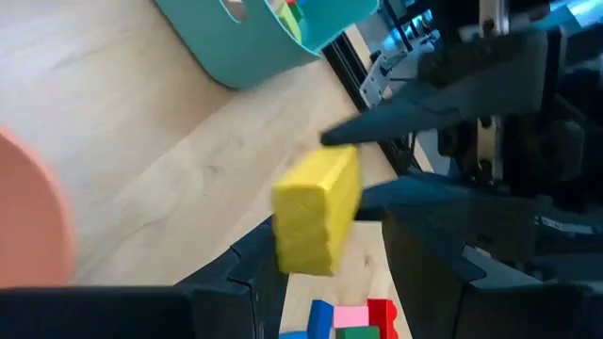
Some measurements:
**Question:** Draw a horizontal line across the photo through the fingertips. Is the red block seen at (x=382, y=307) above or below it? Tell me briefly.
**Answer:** The red block seen at (x=382, y=307) appears below the fingertips in the photo.

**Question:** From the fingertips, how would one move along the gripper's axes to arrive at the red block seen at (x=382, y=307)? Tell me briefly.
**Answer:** Shift 9.5 centimeters to the right, 25.9 centimeters down and 23.0 centimeters forward.

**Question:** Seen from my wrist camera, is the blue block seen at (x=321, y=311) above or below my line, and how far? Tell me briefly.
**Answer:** Target offset 21.1 centimeters down.

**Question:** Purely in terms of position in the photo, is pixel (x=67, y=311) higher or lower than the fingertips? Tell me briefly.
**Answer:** Pixel (x=67, y=311) is lower in the photo.

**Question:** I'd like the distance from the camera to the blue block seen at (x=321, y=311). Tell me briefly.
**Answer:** Its depth is about 34.6 centimeters.

